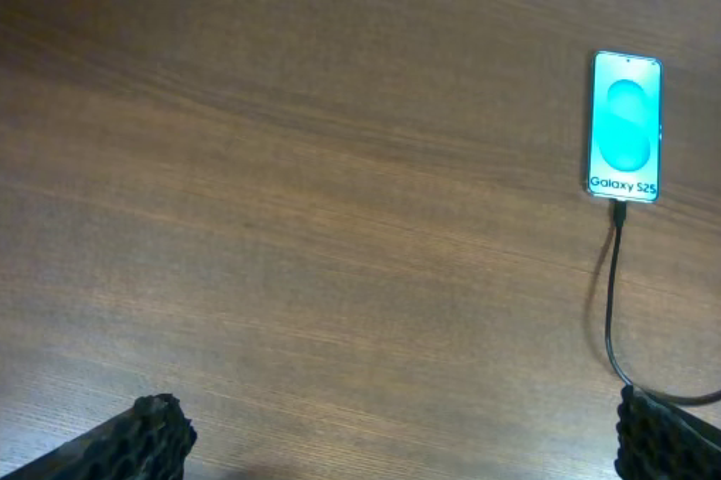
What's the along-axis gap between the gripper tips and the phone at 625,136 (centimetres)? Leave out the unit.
37.4

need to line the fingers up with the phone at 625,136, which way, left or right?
right

